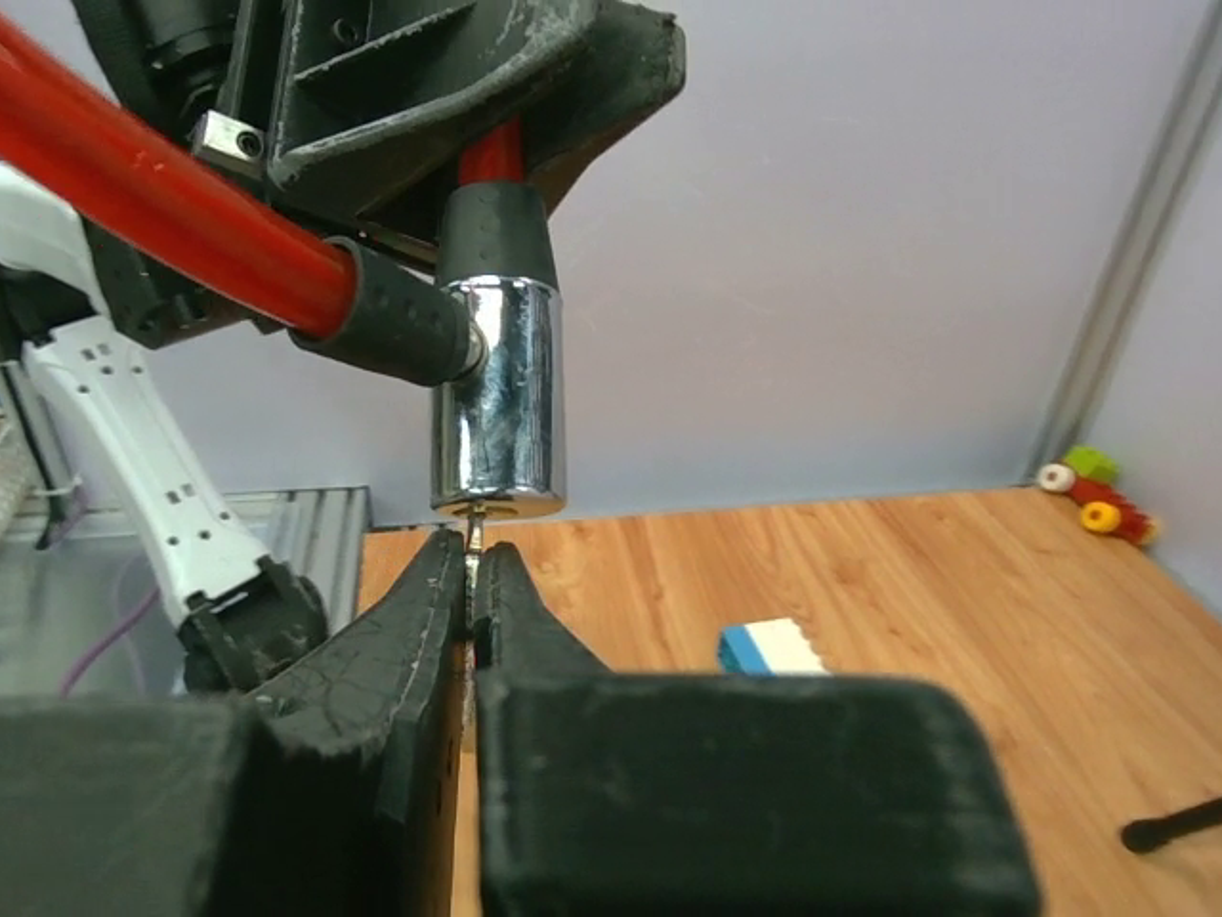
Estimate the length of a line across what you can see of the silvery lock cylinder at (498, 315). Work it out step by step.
Physical size ≈ 6.1 cm
Edges: (498, 182), (498, 518)
Size in pixels = 518 - 182 = 336 px
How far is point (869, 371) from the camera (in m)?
0.80
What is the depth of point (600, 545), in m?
0.76
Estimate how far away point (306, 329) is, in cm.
10.8
